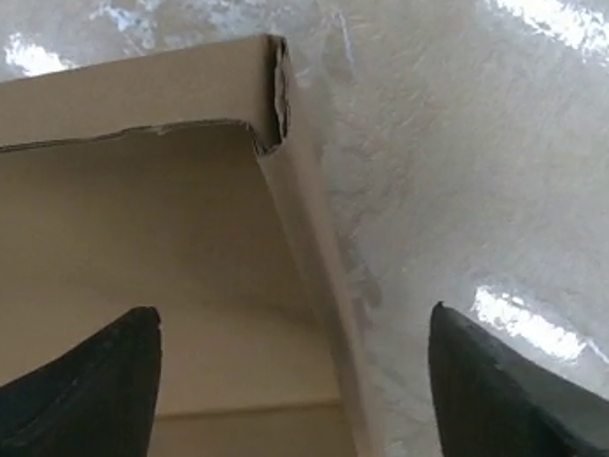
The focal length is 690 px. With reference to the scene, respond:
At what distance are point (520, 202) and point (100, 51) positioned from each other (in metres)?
0.153

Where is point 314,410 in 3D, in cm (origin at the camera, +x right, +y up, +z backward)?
(0.3, -5.6, -21.2)

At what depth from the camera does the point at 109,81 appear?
4.70 inches

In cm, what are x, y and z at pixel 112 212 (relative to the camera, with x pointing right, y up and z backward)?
(-4.2, 0.3, -15.2)

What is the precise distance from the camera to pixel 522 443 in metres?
0.087

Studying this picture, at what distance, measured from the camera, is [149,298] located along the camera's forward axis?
0.175 metres

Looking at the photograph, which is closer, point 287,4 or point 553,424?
point 553,424

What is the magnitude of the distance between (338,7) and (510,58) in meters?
0.057

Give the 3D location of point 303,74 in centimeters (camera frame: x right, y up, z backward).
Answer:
(0.0, 5.1, -23.0)

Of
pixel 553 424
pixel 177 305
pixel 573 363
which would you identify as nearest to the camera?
pixel 553 424

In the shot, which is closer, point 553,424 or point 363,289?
point 553,424

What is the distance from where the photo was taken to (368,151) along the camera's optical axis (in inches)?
9.22

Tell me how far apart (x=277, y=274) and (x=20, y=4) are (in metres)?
0.149

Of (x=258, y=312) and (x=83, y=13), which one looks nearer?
(x=258, y=312)

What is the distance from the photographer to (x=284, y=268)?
16.4 cm

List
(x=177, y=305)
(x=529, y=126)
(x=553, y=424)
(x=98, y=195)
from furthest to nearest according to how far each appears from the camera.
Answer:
(x=529, y=126)
(x=177, y=305)
(x=98, y=195)
(x=553, y=424)

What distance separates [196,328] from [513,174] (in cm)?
11.6

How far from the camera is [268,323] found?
181 millimetres

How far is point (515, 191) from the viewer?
0.230 meters

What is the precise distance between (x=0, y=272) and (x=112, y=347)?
0.235ft

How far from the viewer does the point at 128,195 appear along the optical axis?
0.147 m

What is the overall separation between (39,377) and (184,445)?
0.407 ft

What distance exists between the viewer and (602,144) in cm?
22.1
